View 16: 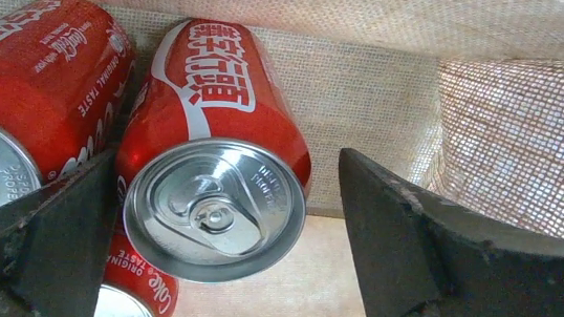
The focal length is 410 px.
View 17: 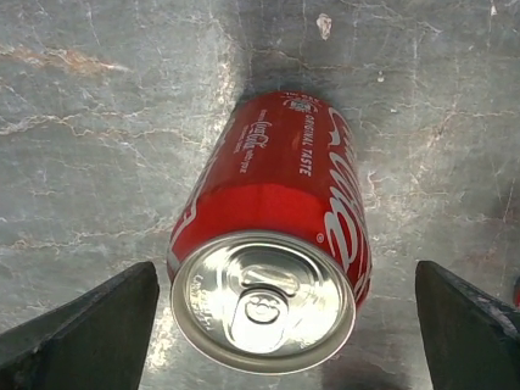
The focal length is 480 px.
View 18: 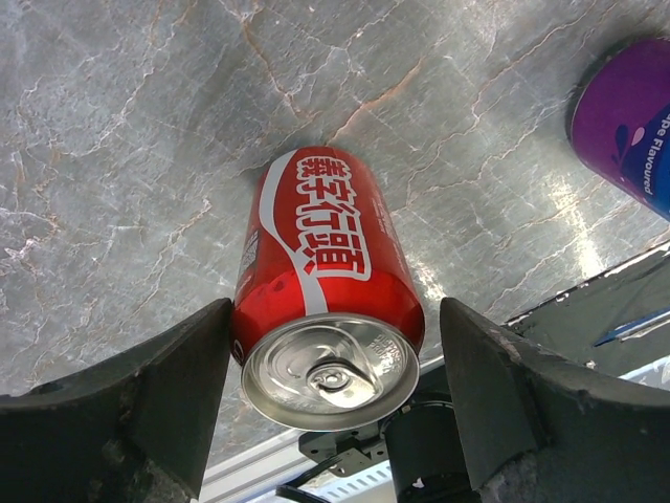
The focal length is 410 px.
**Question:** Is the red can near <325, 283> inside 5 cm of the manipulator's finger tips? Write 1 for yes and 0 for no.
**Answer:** 1

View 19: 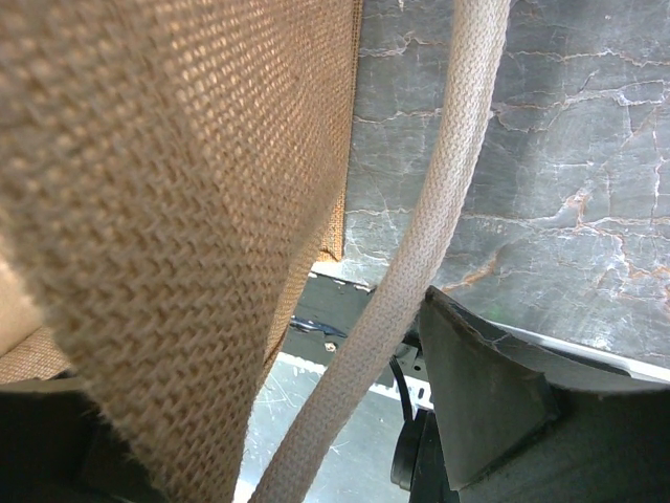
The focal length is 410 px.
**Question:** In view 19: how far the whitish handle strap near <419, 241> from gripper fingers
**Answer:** 4.9 cm

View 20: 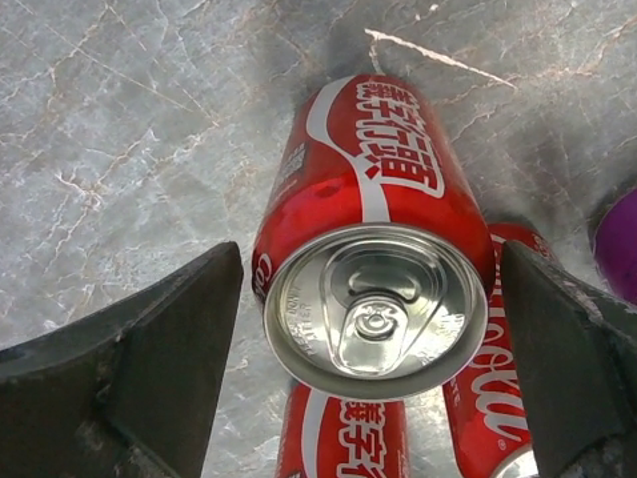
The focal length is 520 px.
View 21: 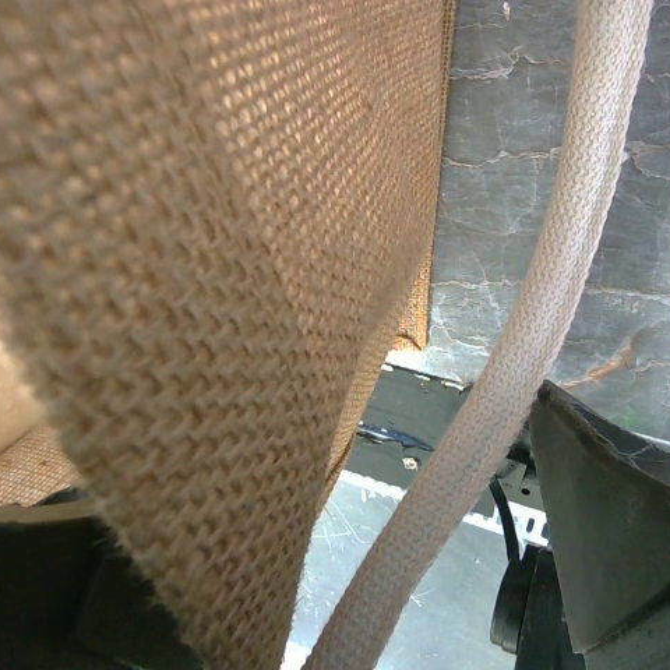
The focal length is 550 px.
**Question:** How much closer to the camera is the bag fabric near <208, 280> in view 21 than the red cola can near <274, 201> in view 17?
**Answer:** 6.7 cm

